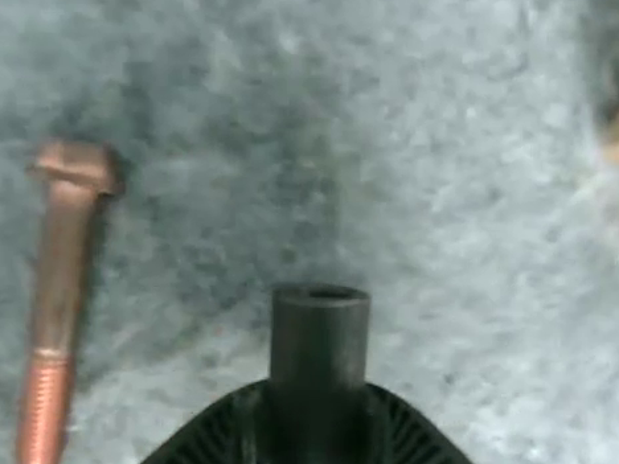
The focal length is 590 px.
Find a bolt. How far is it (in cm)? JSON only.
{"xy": [58, 299], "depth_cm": 12.8}
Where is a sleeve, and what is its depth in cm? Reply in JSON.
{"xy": [318, 366], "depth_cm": 9.7}
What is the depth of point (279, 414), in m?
0.101
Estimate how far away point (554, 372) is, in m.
0.145
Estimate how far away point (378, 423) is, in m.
0.104
